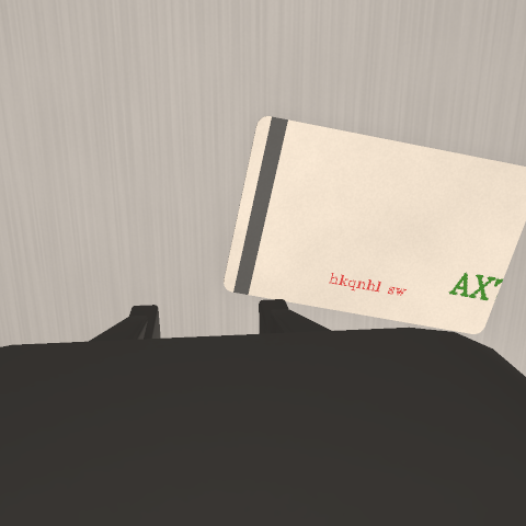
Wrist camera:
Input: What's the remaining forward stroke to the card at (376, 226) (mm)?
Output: 25 millimeters
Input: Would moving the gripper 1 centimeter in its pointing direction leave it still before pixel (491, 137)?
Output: Yes
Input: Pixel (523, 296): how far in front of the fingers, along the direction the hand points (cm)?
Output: 2.6 centimeters
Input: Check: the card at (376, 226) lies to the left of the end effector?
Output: No
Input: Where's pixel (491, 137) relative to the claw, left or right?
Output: Right
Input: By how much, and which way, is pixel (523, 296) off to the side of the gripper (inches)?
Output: 4.0 inches to the right
